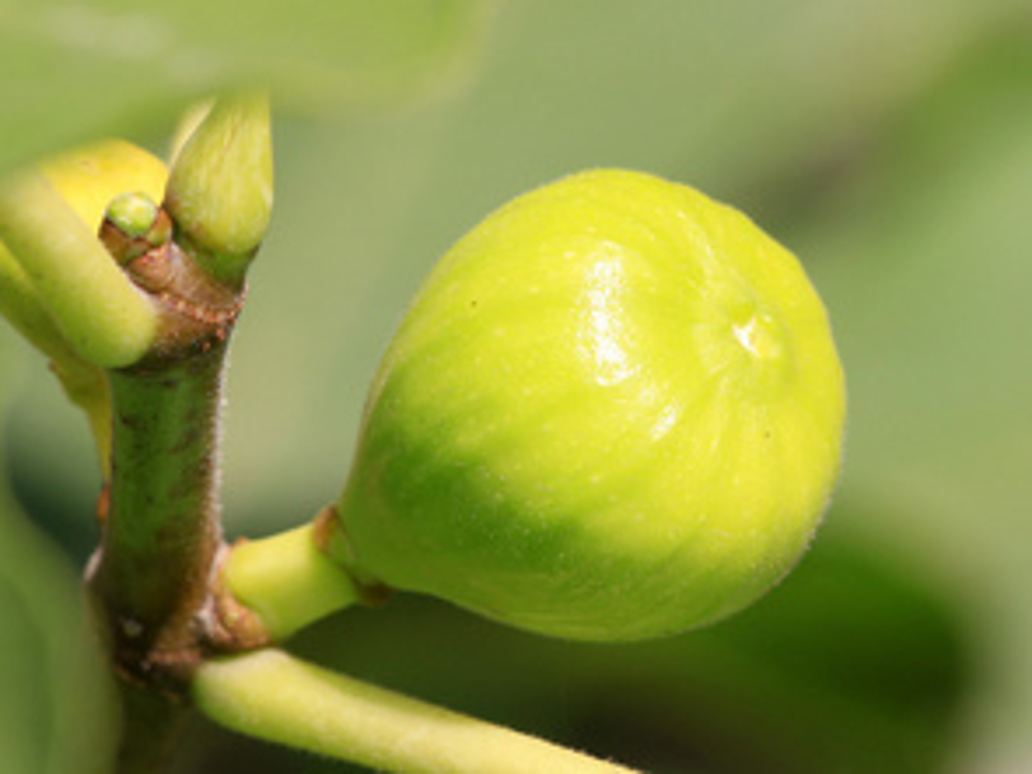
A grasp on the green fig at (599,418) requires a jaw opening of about 3 centimeters.
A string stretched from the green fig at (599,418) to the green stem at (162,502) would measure 3 centimeters.
